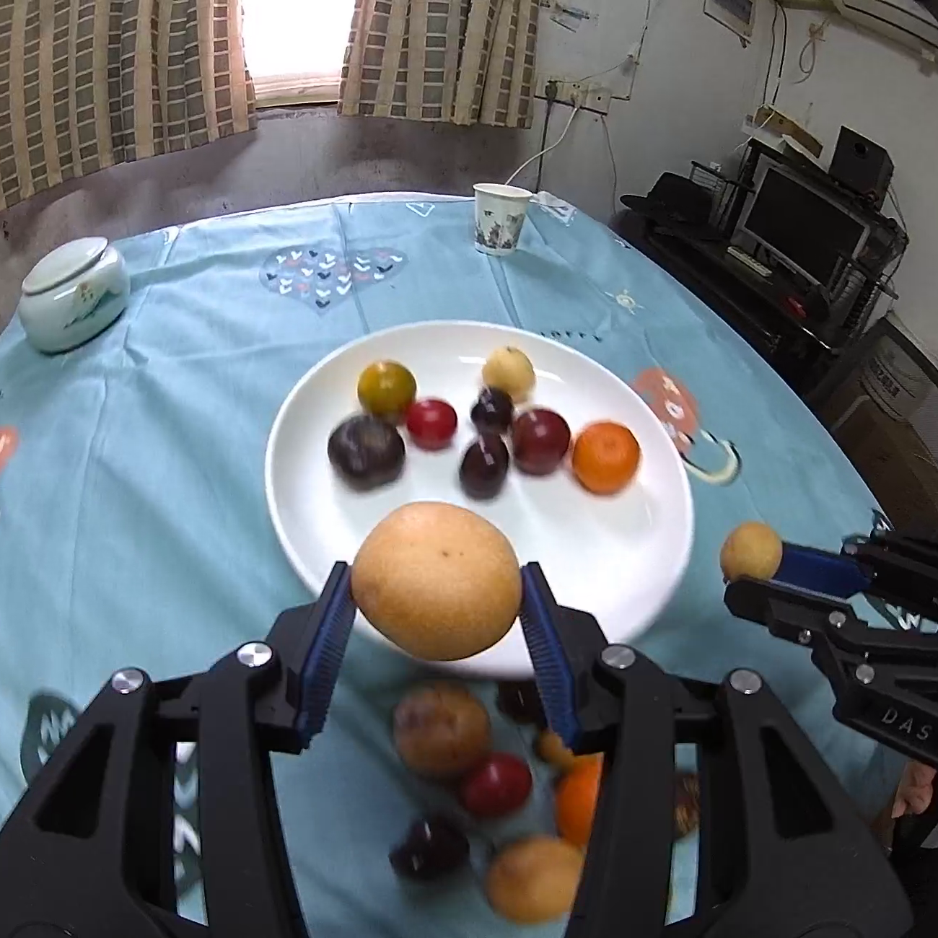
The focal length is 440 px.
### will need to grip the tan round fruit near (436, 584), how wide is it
1.7 inches

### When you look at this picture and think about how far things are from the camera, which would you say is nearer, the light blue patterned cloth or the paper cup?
The light blue patterned cloth

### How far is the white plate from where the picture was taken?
9.6 inches

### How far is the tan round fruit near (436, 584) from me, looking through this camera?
4.0 inches

